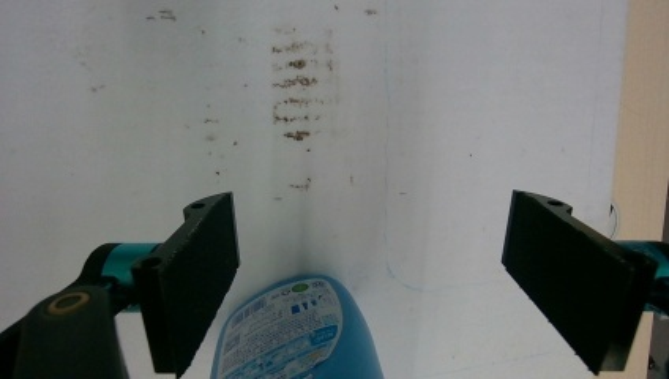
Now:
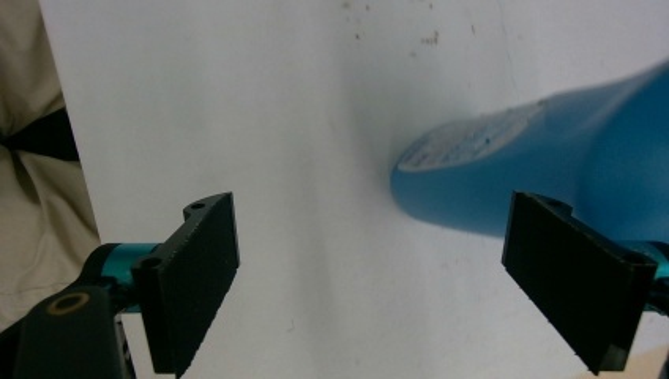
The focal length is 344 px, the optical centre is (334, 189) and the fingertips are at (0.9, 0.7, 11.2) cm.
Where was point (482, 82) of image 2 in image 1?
[350, 235]
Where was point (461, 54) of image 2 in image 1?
[333, 204]
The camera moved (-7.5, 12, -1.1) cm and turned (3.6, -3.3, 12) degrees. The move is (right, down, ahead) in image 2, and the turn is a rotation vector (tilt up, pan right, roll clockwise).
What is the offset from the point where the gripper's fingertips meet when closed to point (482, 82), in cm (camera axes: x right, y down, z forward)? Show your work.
Match in image 1: (350, 235)
Lens distortion: small
Corrected for the turn = (350, 235) rotated by (-3.6, 3.3, -12) degrees = (382, 251)
Disparity in y = 251 - 82 = 169 px
Pixels from centre = 251 - 189 = 62 px
Depth = (focal length * move down - pixels from centre * move ahead) / disparity = (344 * 12 - 62 * (-1.1)) / 169 = (4128 - (-68.2)) / 169 = 4196.2 / 169 = 24.8 cm
Right of the camera = (x - centre x) * depth / focal length = (482 - 334) * 24.8 / 344 = 10.7 cm
Down from the camera = (y - centre y) * depth / focal length = (82 - 189) * 24.8 / 344 = -7.7 cm
Offset = (right, down, depth) - fingertips = (10.7, -7.7, 24.8) - (0.9, 0.7, 11.2) = (9.8, -8.4, 13.6) cm
If I closed now, would that point be between the fingertips? no
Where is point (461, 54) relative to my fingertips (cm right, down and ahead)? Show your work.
Match in image 1: (333, 204)
Lens distortion: small
Corrected for the turn = (333, 204) rotated by (-3.6, 3.3, -12) degrees = (358, 223)
Disparity in y = 223 - 54 = 169 px
Pixels from centre = 223 - 189 = 34 px
Depth = (focal length * move down - pixels from centre * move ahead) / disparity = (344 * 12 - 34 * (-1.1)) / 169 = (4128 - (-37.4)) / 169 = 4165.4 / 169 = 24.6 cm
Right of the camera = (x - centre x) * depth / focal length = (461 - 334) * 24.6 / 344 = 9.1 cm
Down from the camera = (y - centre y) * depth / focal length = (54 - 189) * 24.6 / 344 = -9.7 cm
Offset = (right, down, depth) - fingertips = (9.1, -9.7, 24.6) - (0.9, 0.7, 11.2) = (8.2, -10.4, 13.4) cm
If I closed now, would that point be between the fingertips? no
